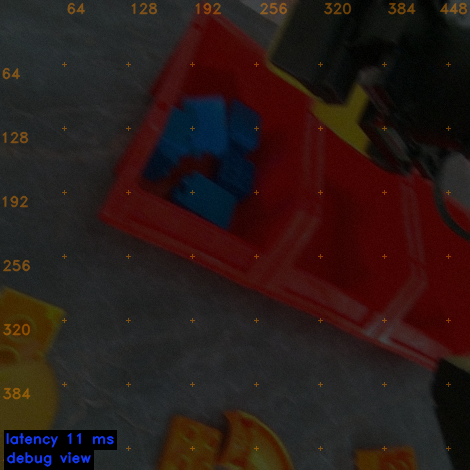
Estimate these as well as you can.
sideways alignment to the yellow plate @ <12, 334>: Left 11.3 cm
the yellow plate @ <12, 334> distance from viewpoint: 18.8 cm
